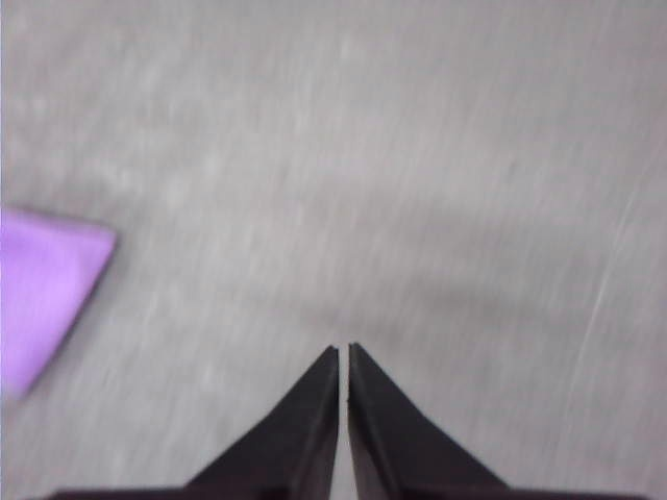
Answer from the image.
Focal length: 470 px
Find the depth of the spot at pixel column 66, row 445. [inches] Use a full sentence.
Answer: From the lens, the spot at pixel column 66, row 445 is about 12.8 in away.
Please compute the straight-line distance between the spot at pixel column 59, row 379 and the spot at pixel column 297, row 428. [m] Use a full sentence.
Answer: Going straight from the spot at pixel column 59, row 379 to the spot at pixel column 297, row 428 covers 0.334 m.
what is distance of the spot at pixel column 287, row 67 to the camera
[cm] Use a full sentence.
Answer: The spot at pixel column 287, row 67 lies at roughly 45.4 cm from the camera.
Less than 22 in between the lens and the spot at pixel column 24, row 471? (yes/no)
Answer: yes
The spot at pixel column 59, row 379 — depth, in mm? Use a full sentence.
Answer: The range from the camera to the spot at pixel column 59, row 379 is 344 mm.
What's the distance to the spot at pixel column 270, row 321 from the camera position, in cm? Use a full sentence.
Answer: The spot at pixel column 270, row 321 appears at a camera distance of 35.3 cm.
